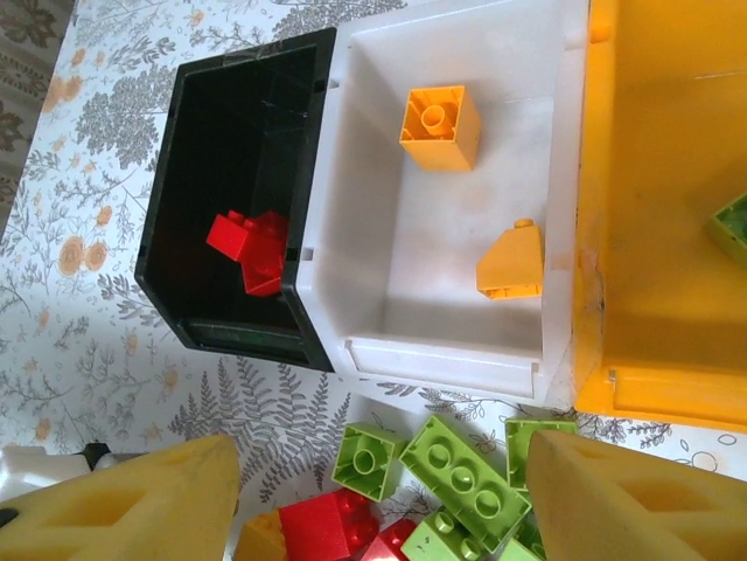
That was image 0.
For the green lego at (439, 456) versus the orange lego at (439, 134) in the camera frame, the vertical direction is down.
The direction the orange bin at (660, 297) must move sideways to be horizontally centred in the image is left.
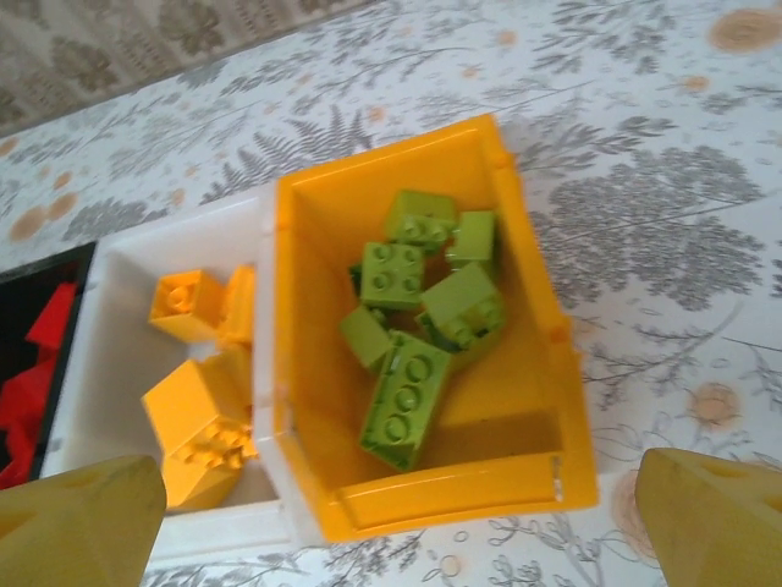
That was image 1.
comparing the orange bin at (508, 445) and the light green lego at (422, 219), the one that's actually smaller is the light green lego.
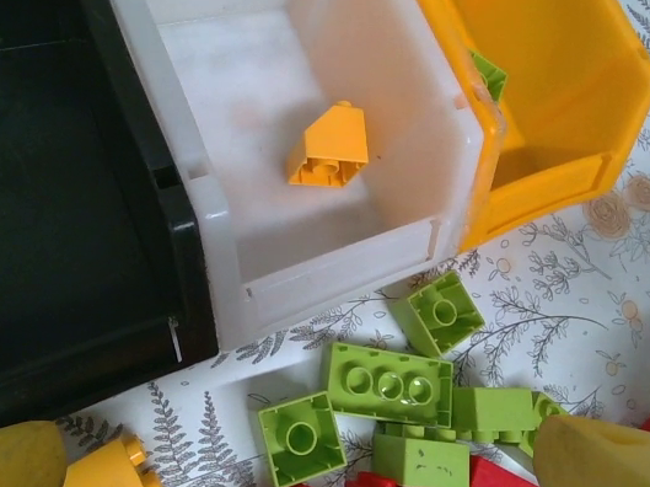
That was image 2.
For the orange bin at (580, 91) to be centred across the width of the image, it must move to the left.
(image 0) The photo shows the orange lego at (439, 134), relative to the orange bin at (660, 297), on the left.
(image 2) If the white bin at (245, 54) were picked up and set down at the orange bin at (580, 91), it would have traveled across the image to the right.
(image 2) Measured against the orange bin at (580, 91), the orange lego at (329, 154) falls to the left in the image.
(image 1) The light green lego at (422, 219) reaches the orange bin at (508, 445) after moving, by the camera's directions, 0.042 meters right, 0.115 meters down and 0.025 meters back.
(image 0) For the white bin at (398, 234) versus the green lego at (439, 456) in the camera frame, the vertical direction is up.
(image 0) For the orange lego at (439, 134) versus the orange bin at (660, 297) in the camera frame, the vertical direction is up.
